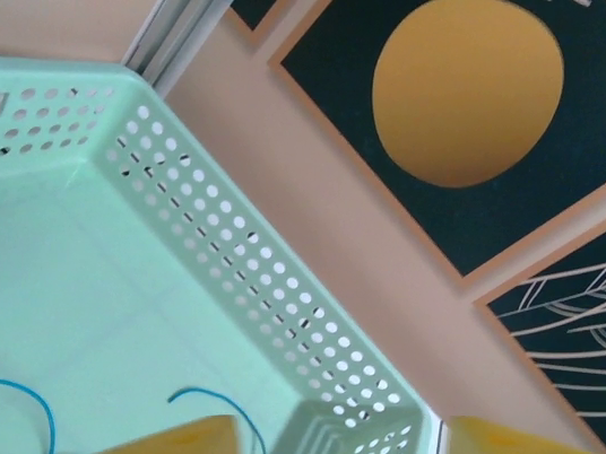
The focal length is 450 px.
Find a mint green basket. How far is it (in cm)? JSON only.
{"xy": [136, 282], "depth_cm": 31.1}
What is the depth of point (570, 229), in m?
0.452
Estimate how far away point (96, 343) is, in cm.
26.6
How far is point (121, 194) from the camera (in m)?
0.343
